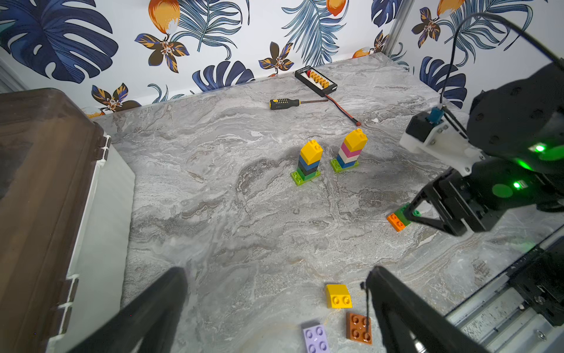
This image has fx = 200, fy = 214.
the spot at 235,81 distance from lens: 0.694 metres
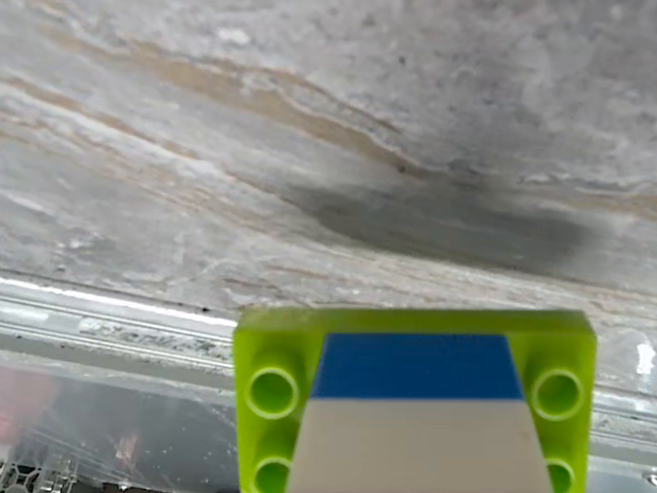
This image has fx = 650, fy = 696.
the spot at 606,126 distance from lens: 0.085 metres
